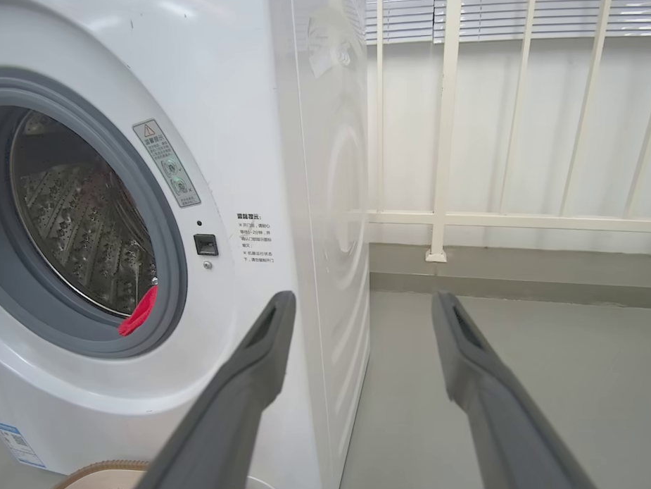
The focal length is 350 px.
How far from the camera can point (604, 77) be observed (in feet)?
3.482

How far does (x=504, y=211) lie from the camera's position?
1.189 metres

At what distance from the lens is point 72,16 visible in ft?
0.981

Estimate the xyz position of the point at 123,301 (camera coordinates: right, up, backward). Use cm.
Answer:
(-41.0, -11.7, -72.1)

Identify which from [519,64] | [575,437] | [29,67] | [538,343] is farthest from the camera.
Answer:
[519,64]

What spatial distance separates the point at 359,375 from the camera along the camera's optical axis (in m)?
0.717

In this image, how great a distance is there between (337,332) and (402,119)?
3.257 ft

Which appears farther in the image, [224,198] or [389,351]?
[389,351]

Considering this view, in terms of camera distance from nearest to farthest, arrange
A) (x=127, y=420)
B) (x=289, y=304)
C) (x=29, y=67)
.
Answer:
(x=289, y=304), (x=29, y=67), (x=127, y=420)

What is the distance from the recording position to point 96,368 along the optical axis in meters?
0.488

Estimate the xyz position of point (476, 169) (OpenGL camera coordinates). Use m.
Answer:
(0.564, 0.282, -1.281)

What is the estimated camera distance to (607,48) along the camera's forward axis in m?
1.036

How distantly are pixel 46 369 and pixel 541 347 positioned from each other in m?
1.082

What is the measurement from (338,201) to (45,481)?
0.761 m

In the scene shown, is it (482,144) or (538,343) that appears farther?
(482,144)

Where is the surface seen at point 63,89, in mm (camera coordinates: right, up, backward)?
(-245, 145, -346)

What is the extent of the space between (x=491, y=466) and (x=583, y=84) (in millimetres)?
1430

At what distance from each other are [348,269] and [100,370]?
383 millimetres

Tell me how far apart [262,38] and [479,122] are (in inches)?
45.98

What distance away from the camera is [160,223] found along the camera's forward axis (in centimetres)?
36.9

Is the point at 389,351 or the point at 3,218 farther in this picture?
the point at 389,351

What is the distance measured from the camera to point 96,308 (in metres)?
0.566

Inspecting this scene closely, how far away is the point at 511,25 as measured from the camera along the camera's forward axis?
1.044 meters
